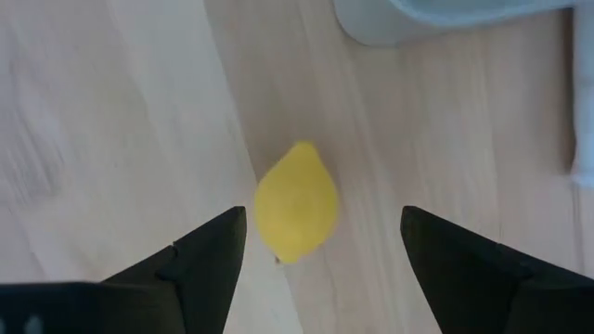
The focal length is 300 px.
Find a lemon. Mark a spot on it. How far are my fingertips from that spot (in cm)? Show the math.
Where the fingertips would meet: pixel (327, 222), depth ~ 11.0 cm
Lemon: pixel (296, 201), depth ~ 13.8 cm
Forward = object depth - fingertip depth = 13.8 - 11.0 = 2.8 cm
Right of the fingertips ~ -1.1 cm
Down from the fingertips ~ -0.5 cm
Straight-line distance = sqrt(forward**2 + right**2 + down**2) = sqrt(2.8**2 + (-1.1)**2 + (-0.5)**2) = 3.0 cm
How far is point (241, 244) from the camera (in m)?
0.100
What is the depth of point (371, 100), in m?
0.166
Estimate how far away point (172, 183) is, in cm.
17.1
